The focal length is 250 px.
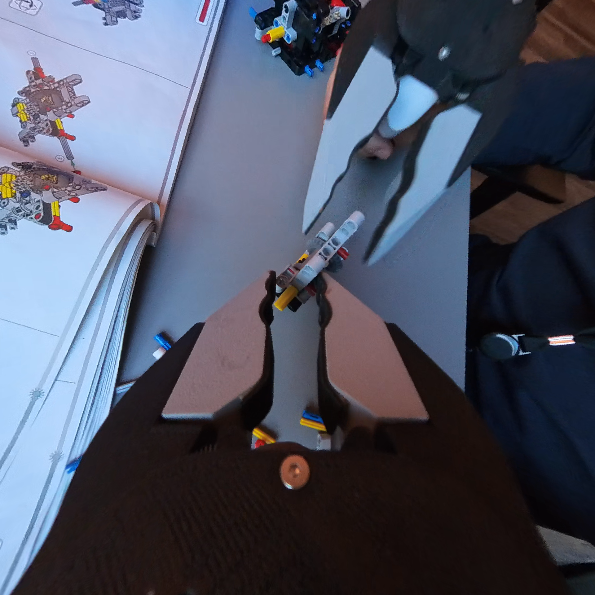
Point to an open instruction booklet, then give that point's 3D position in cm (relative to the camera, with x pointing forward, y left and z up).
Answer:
(80, 225), at (13.4, 11.6, 3.8)

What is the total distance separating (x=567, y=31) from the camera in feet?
6.294

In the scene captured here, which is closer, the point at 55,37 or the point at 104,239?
the point at 104,239

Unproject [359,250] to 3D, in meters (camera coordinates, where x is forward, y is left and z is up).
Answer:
(0.229, -0.056, 0.043)

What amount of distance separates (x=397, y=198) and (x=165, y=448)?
0.542 ft

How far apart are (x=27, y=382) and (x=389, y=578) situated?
7.34 inches

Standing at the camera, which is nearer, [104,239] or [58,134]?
[104,239]

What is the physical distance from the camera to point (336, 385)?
2.81 inches

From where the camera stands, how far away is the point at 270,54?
0.244m

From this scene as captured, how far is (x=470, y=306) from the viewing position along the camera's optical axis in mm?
283

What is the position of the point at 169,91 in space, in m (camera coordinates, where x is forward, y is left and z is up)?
(0.200, 0.103, 0.165)

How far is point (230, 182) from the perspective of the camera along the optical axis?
20.6 cm

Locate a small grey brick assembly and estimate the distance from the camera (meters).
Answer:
[321, 253], 0.137 meters

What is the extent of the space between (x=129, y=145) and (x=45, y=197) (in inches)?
3.16

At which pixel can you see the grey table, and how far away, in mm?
(241, 161), 213 mm

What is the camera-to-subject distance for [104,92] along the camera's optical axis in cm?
18.6

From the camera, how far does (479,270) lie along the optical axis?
0.299 metres

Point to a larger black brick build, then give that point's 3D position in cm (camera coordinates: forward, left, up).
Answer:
(302, 35), at (22.6, -0.5, 23.8)

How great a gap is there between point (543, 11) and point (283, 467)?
337.1 centimetres

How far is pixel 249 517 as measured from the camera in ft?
0.144

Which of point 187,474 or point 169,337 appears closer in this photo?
point 187,474
